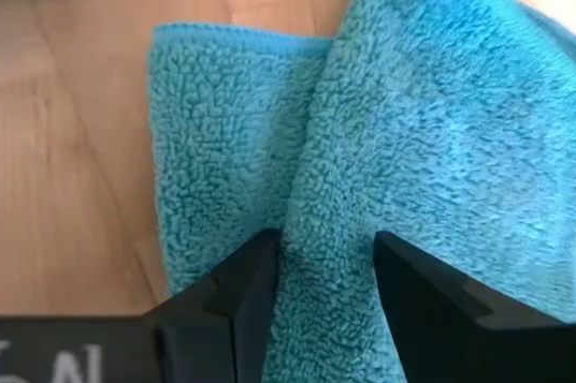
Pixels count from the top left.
How far forward along the tool axis does the teal towel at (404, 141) sit relative to the gripper's fingertips? I need it in mm. No need to be exact. Leave out the unit. 18
In the wrist camera, up or down from the end effector centerline, how far is the teal towel? I need it in mm. No need to be exact. up: 31
Tell me whether the teal towel is left or right of the end effector. right
